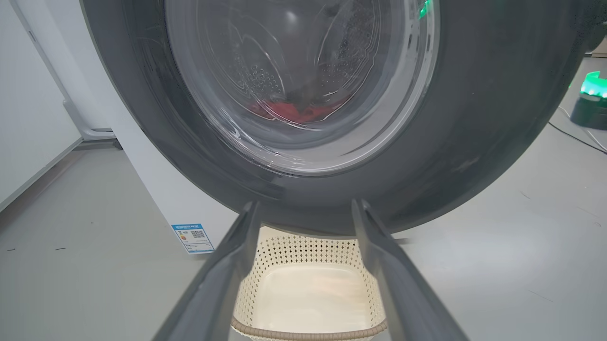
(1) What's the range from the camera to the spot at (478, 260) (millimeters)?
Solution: roughly 591 mm
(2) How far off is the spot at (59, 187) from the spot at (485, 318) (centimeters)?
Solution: roughly 116.0 cm
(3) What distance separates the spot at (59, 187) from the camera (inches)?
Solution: roughly 25.6 in
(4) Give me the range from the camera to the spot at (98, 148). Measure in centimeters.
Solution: roughly 82.7 cm
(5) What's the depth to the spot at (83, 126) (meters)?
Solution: roughly 0.883 m
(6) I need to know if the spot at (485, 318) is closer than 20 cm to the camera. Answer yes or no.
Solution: no
